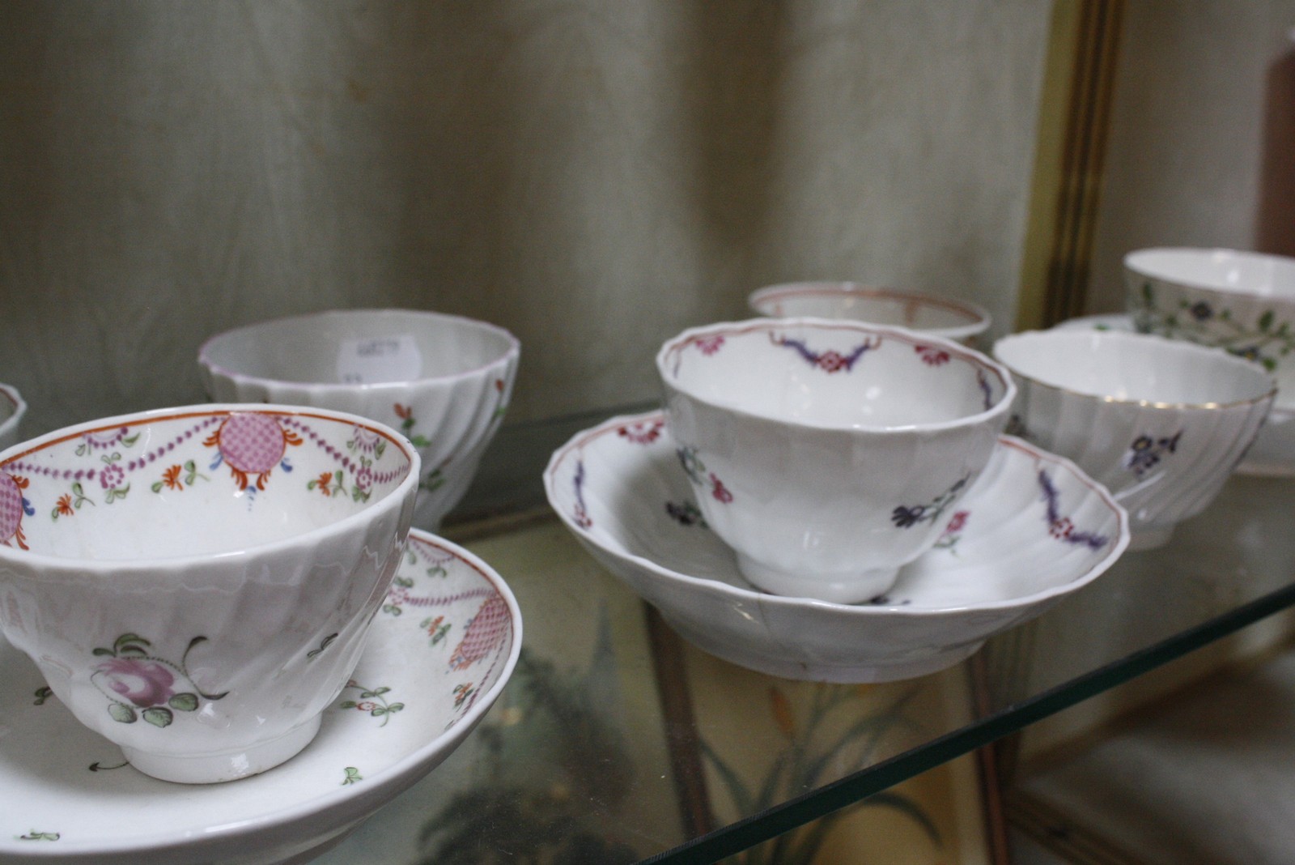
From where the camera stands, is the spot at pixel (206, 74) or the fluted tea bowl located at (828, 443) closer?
fluted tea bowl located at (828, 443)

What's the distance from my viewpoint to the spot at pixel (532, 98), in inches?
17.7

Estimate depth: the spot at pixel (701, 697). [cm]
34.4

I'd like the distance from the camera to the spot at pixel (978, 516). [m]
0.396

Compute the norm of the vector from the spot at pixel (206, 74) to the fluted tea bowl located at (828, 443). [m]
0.199

